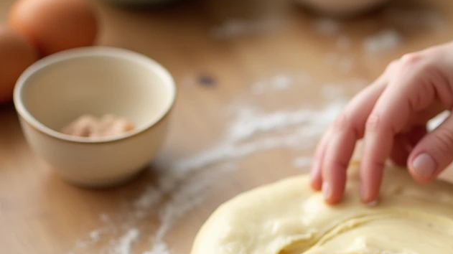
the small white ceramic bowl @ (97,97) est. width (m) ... 0.104
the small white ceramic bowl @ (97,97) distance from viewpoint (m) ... 0.935
